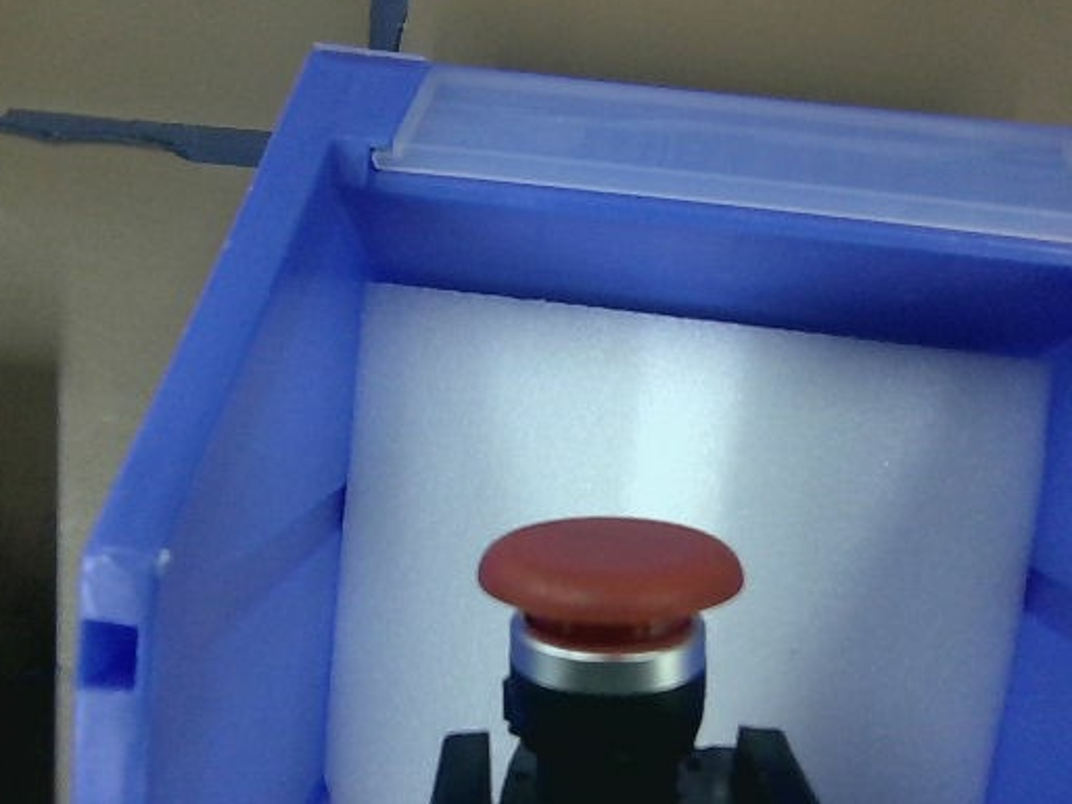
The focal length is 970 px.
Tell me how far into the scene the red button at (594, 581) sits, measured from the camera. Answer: I'd say 13.7 cm.
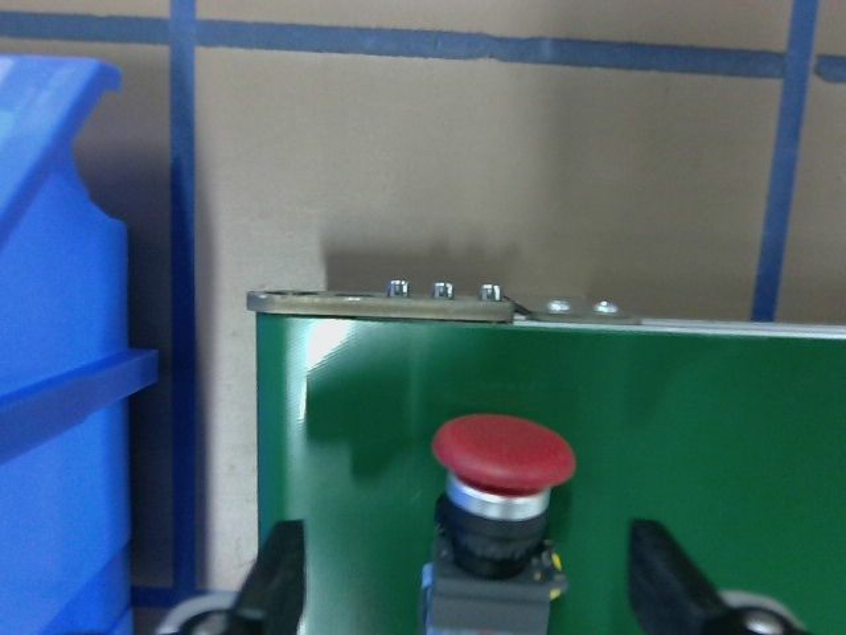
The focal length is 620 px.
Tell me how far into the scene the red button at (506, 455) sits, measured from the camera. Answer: I'd say 19.0 cm.
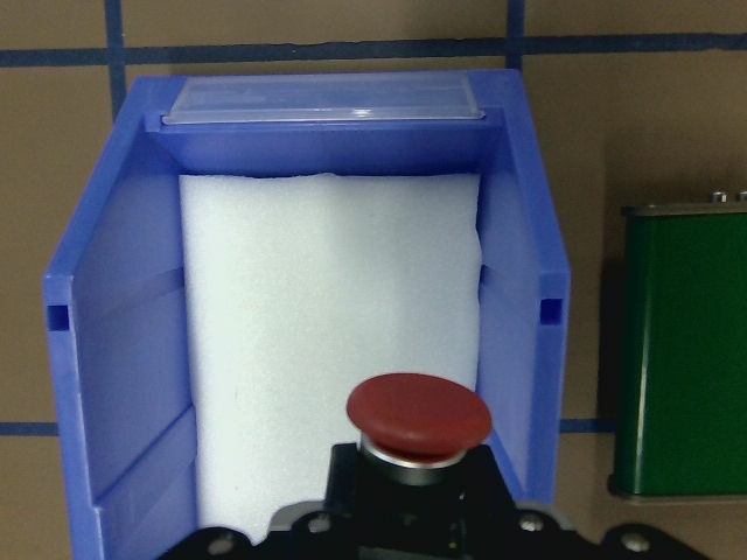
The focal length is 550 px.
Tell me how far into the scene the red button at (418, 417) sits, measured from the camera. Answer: I'd say 14.3 cm.
